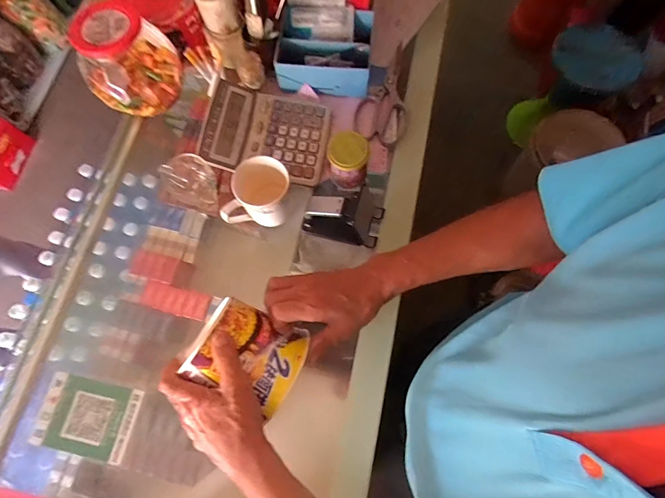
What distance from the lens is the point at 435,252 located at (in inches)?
17.34

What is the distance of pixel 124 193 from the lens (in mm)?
945

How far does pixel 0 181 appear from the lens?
158.4 centimetres

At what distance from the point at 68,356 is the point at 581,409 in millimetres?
976

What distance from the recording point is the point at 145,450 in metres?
0.65

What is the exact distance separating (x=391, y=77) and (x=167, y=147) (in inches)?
17.66

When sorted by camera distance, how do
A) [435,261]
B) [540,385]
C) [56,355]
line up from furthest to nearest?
[56,355], [435,261], [540,385]

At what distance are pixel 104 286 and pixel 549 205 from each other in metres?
0.93

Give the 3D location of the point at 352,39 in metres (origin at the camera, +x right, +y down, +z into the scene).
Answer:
(0.034, -0.357, 0.630)

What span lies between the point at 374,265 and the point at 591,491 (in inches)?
11.76

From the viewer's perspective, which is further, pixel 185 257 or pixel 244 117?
pixel 185 257

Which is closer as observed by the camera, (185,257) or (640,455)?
(640,455)

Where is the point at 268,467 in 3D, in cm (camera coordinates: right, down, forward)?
(-6.2, 21.1, 35.6)

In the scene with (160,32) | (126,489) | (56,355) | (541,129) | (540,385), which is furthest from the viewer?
(541,129)

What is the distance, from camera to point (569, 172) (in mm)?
353

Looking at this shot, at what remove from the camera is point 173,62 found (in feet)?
2.04

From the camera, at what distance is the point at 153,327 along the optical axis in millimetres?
713

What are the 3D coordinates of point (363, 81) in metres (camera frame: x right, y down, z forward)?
(0.051, -0.280, 0.618)

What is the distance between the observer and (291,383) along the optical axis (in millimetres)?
423

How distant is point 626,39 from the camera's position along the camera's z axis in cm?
153.2

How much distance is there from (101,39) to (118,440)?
1.863 ft

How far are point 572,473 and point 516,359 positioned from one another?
8.2cm

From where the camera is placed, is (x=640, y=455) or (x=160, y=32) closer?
(x=640, y=455)
